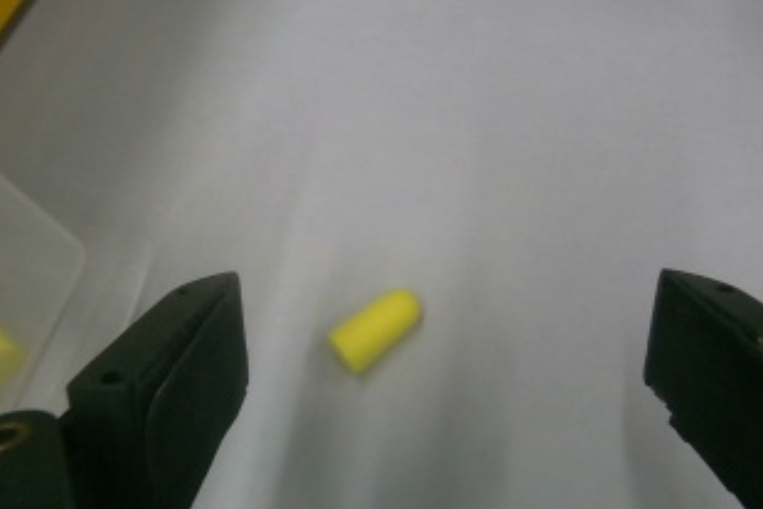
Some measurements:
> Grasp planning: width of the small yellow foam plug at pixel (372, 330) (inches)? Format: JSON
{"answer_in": 0.5}
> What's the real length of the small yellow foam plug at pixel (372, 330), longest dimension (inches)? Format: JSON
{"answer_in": 1.0}
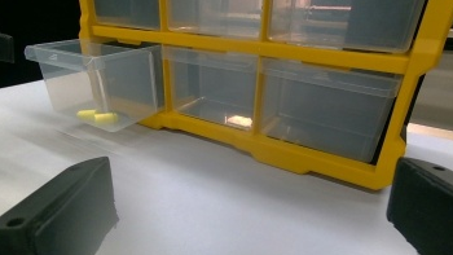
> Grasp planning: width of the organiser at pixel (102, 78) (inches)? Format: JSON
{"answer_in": 5.0}
